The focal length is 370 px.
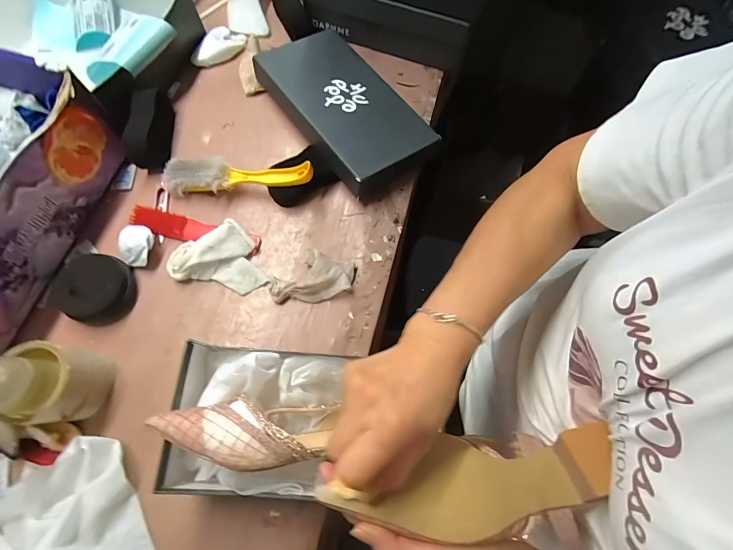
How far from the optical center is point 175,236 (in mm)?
544

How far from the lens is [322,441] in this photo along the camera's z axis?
1.328 feet

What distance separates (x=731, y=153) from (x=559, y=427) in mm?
245

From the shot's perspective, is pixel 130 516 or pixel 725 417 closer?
pixel 725 417

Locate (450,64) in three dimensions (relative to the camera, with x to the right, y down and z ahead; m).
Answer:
(0.155, -0.389, 0.684)

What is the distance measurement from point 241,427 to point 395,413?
201 mm

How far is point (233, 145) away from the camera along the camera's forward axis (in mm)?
614

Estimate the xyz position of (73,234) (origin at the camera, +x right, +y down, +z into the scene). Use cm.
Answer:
(-42.4, -5.9, 53.4)

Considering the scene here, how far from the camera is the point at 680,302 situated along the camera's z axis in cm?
20.4

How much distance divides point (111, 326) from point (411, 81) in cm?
61.1

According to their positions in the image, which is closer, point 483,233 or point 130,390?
point 483,233

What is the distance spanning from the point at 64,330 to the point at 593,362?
0.623 metres

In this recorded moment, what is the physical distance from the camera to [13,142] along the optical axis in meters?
0.524

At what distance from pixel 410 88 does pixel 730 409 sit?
2.019 feet

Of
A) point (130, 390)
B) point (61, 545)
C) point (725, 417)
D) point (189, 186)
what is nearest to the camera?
point (725, 417)

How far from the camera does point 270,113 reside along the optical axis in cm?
62.4

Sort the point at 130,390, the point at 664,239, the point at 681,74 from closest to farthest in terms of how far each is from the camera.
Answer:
the point at 664,239 < the point at 681,74 < the point at 130,390

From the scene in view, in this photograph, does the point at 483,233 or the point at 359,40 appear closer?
the point at 483,233

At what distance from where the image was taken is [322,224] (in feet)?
1.849

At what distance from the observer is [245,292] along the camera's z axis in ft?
1.719

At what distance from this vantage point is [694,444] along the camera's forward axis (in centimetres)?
19.4

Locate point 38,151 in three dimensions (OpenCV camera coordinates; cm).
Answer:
(-40.0, -15.1, 45.1)

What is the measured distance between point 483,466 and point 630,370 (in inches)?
4.96
